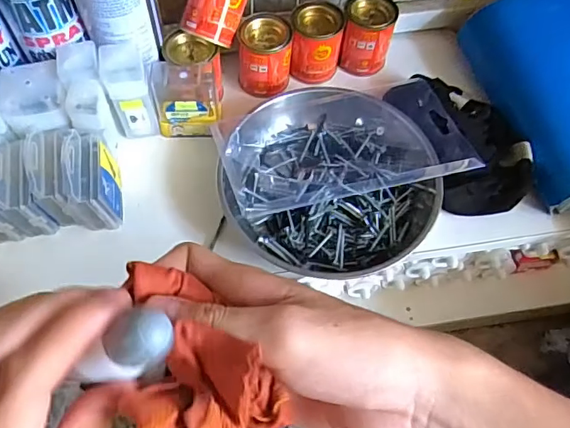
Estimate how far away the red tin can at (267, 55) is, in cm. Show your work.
Opposite edges: (264, 13), (264, 97)
Physical size ≈ 8.8 cm
Apparent size = 97 − 13 = 84 px
Focal length ≈ 500 px
Depth = focal length × physical size ÷ apparent size = 500 × 8.8 ÷ 84 = 52.4 cm
